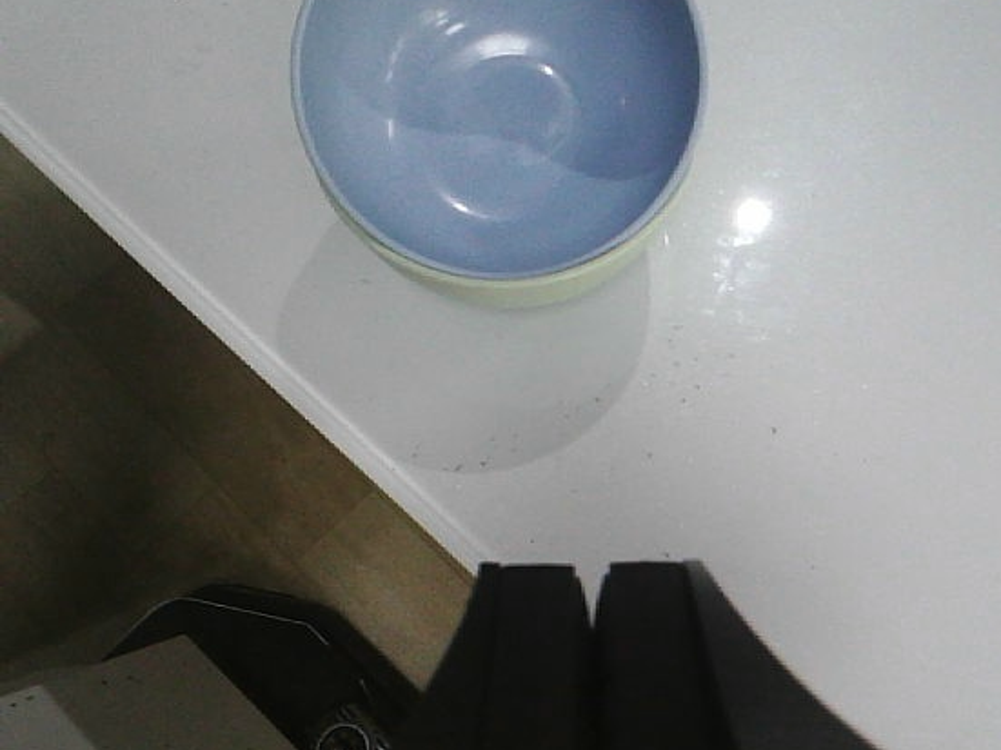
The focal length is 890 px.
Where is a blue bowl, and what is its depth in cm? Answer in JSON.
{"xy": [495, 113], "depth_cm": 35.0}
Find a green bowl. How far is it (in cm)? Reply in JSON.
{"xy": [529, 286], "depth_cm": 28.9}
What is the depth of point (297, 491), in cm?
112.8
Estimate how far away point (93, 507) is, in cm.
112.2
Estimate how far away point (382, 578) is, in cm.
109.0
